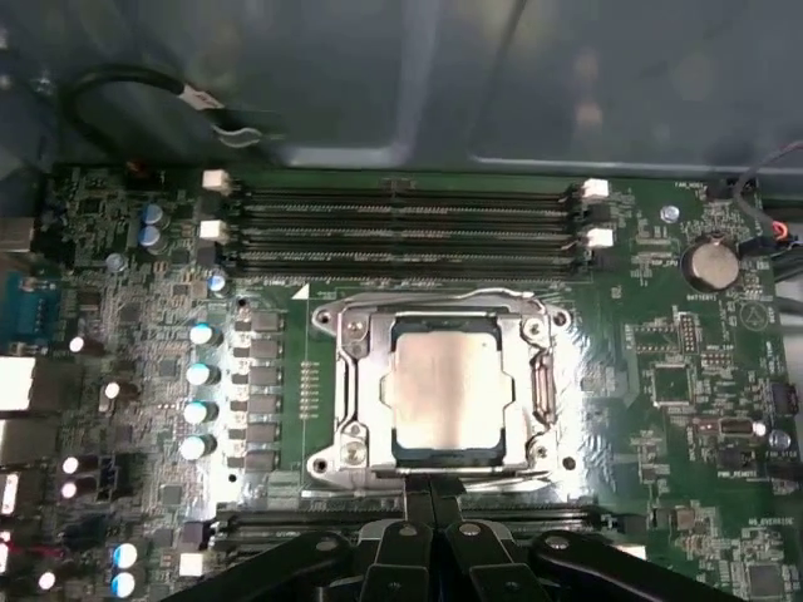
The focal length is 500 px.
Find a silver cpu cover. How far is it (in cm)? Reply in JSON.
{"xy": [444, 389], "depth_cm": 18.5}
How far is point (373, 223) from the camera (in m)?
0.20
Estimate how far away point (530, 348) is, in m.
0.20
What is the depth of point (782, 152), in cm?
18.5
